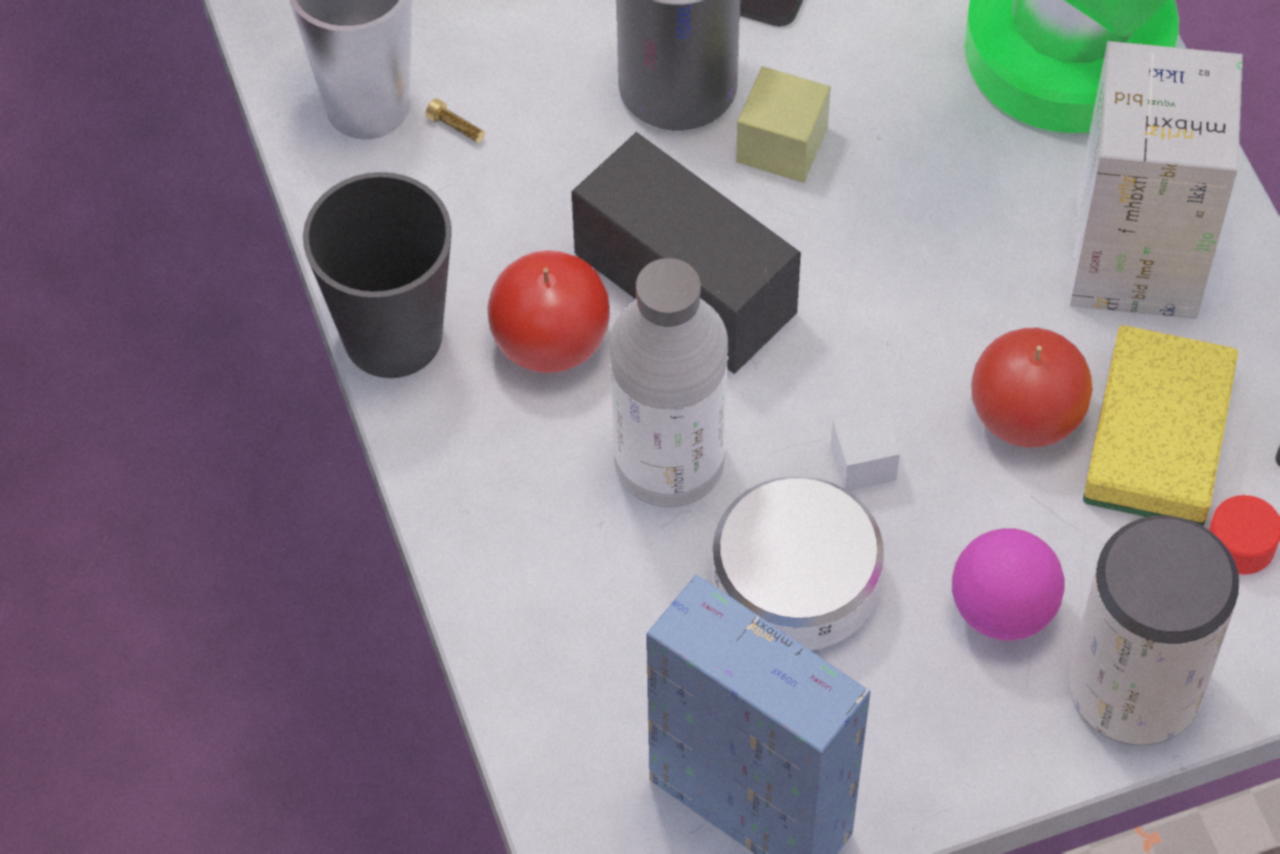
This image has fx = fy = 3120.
Has the spot at pixel x=1022, y=83 got more than 1 m of space between it and the camera? Answer in JSON.
=> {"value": true}
What's the distance to the cylinder located at x=1248, y=531 from the camera position? Report lengths in m. Answer in JSON.
=> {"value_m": 1.56}
Report the depth value at the cube located at x=783, y=124. Report lengths in m. Answer in JSON.
=> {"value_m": 1.66}
Which of the two, the spot at pixel x=1217, y=797 or the spot at pixel x=331, y=67, is further from the camera? Answer in JSON.
=> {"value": "spot at pixel x=1217, y=797"}
From this vantage point, how far off is the spot at pixel x=1242, y=115? Report lengths in m. Answer in JSON.
=> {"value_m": 2.47}
What's the camera depth reading for the can located at x=801, y=558? Report lengths in m. Answer in JSON.
=> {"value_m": 1.54}
Along the viewing direction, how far away is the spot at pixel x=689, y=259? Report lengths in m. Answer in JSON.
=> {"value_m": 1.59}
